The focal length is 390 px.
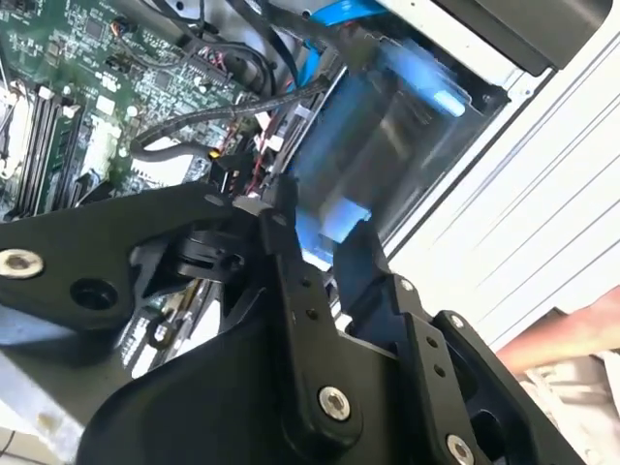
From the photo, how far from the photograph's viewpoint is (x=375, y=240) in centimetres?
14.7

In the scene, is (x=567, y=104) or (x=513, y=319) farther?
(x=513, y=319)

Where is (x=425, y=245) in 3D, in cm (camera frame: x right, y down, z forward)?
(12.3, 1.5, 40.1)

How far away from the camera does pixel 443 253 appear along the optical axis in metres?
0.40

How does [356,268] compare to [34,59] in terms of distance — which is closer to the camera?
[356,268]

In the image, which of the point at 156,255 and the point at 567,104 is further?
the point at 567,104

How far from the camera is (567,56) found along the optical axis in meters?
0.15

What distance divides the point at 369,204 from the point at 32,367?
0.18m

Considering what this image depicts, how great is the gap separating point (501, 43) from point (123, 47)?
0.911 ft

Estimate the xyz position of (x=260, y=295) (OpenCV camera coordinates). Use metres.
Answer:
(-0.012, 0.016, 0.095)

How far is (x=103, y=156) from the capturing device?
34.8 centimetres

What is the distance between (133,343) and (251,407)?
0.40 meters

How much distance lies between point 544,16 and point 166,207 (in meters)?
0.16

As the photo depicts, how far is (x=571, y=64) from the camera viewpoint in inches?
11.88

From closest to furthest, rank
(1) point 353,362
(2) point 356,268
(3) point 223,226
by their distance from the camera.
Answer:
1. (1) point 353,362
2. (3) point 223,226
3. (2) point 356,268

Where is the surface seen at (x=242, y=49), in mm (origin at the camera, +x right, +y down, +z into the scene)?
(-51, -139, 294)

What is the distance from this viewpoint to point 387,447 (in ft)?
0.23

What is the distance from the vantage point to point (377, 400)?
8.0 centimetres

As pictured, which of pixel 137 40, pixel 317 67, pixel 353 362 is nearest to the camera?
pixel 353 362

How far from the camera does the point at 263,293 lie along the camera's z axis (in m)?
0.09

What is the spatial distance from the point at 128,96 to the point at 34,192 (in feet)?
0.47

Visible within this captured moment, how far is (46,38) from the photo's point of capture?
30.0 cm

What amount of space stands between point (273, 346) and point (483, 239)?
14.32 inches
